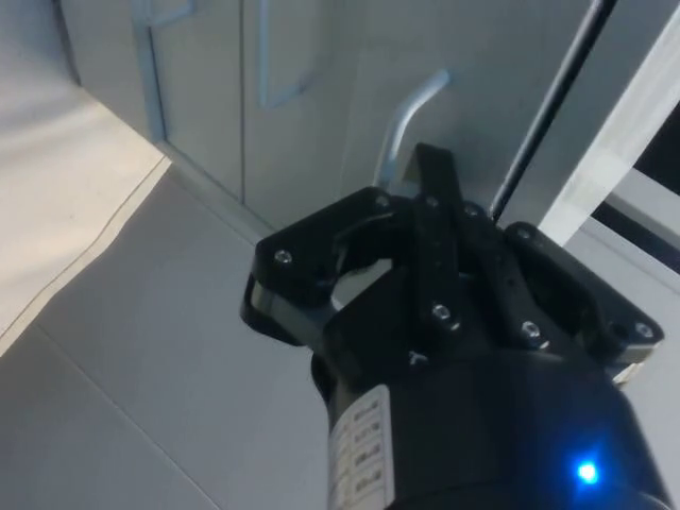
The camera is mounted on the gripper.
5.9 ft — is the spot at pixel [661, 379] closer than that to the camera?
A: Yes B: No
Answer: A
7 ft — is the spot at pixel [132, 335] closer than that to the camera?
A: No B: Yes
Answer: B
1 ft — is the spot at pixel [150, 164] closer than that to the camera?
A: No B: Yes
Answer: A
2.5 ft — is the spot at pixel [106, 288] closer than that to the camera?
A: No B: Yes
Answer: A
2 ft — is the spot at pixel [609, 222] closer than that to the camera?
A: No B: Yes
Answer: A
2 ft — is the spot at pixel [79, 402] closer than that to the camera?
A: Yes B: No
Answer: B
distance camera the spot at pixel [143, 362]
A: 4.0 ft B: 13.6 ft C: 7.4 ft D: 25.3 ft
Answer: A
